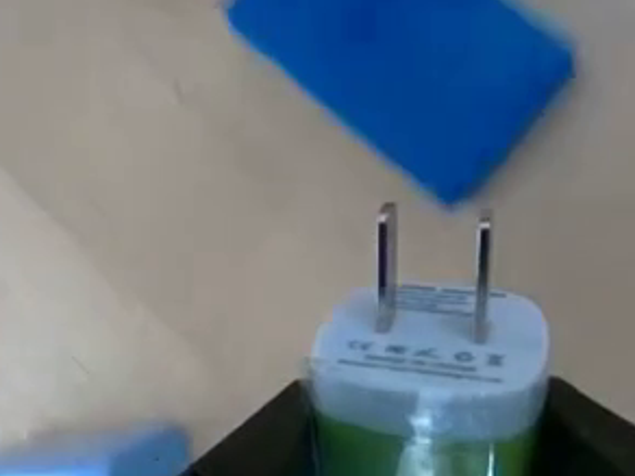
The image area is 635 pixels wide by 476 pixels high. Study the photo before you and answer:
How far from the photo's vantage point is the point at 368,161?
152 millimetres

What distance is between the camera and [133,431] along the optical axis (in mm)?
184

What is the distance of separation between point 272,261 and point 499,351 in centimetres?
8.3

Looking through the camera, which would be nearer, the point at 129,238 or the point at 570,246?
the point at 570,246

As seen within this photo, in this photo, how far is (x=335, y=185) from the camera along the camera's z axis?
0.156 metres

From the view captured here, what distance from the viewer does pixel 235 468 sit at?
0.242 feet

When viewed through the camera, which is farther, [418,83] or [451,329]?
[418,83]

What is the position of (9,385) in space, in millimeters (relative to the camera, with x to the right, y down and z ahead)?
(-87, 42, 204)

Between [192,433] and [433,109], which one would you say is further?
[192,433]

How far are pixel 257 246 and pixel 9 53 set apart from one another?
88mm

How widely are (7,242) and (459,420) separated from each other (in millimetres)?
157

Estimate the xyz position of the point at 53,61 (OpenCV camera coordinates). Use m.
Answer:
(-0.067, -0.044, 0.187)

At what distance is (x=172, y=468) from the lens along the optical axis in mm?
172

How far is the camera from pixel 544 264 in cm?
13.7

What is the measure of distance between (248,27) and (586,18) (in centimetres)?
6.4

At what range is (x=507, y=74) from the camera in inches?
4.84

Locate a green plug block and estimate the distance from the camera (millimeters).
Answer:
[429, 444], 84 millimeters

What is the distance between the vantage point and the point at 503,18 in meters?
0.123
